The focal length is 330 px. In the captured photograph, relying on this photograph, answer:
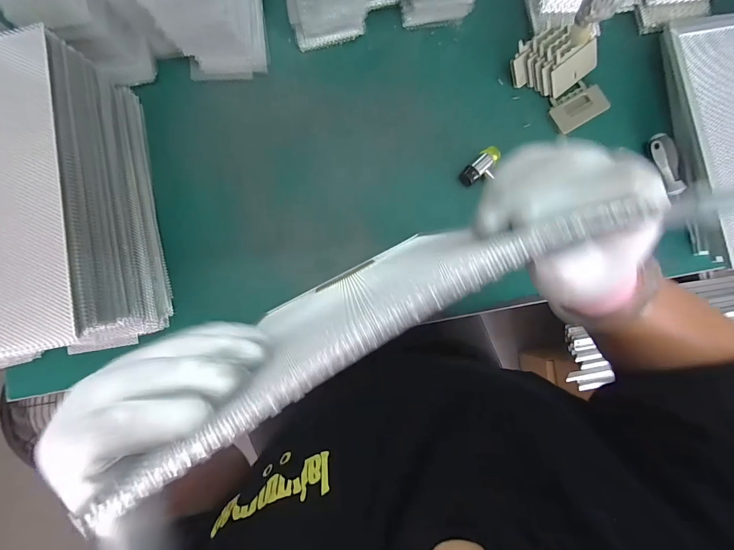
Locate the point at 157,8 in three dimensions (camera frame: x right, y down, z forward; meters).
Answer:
(-0.250, -0.319, 0.390)

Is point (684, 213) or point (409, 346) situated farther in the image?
point (684, 213)

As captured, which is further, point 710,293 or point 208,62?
point 710,293

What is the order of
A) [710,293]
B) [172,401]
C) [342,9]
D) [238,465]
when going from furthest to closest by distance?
[710,293]
[342,9]
[238,465]
[172,401]

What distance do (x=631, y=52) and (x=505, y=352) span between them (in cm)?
89.3

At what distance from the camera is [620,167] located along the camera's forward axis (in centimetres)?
13.7

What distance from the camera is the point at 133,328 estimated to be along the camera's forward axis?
0.390 meters

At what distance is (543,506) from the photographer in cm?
20.1

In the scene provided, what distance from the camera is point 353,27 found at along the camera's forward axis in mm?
471

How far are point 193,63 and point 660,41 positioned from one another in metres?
0.693

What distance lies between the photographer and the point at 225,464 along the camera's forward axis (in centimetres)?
35.2

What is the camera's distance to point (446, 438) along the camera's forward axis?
25.2 centimetres

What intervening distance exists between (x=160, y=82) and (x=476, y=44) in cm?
47.4

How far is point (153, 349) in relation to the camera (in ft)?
0.585

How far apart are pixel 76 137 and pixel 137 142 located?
0.342ft

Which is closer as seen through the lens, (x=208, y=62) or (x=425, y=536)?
(x=425, y=536)

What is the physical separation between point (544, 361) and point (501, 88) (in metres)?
0.840

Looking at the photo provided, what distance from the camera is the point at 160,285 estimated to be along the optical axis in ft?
1.474

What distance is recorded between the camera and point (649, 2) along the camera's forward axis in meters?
0.470

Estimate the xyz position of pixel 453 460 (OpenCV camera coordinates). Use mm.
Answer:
(63, 135, 237)

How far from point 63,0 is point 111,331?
40.6 cm

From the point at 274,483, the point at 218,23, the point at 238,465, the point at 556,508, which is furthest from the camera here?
the point at 218,23

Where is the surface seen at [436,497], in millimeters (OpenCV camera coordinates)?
(47, 151, 220)
